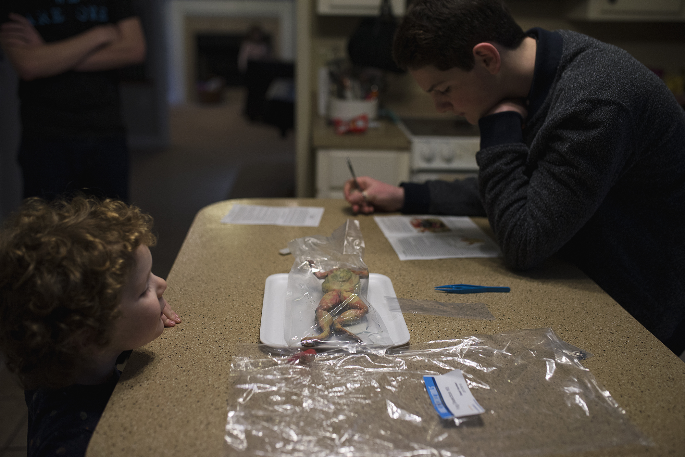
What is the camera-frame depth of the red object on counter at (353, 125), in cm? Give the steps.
Opposite edges: (335, 127), (368, 122)
Physical size across the line of sight ≈ 15.6 cm
Size in pixels = √((368 − 335)² + (127 − 122)²) = 33 px
Focal length ≈ 500 px
Distance from the camera = focal length × physical size ÷ size in pixels = 500 × 15.6 ÷ 33 = 236.4 cm
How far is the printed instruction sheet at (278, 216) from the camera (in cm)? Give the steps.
Opposite edges: (227, 213), (321, 217)
Physical size across the line of sight ≈ 24.7 cm
Size in pixels = √((321 − 227)² + (217 − 213)²) = 94 px
Distance from the camera = focal length × physical size ÷ size in pixels = 500 × 24.7 ÷ 94 = 131.4 cm
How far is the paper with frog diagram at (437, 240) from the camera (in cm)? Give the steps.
Opposite edges: (374, 217), (500, 254)
Physical size across the line of sight ≈ 31.4 cm
Size in pixels = √((500 − 374)² + (254 − 217)²) = 131 px
Distance from the camera = focal length × physical size ÷ size in pixels = 500 × 31.4 ÷ 131 = 119.8 cm
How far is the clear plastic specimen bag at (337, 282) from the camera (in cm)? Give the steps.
Opposite edges: (347, 219), (347, 344)
Physical size across the line of sight ≈ 21.0 cm
Size in pixels = 344 − 219 = 125 px
Distance from the camera = focal length × physical size ÷ size in pixels = 500 × 21.0 ÷ 125 = 84.0 cm
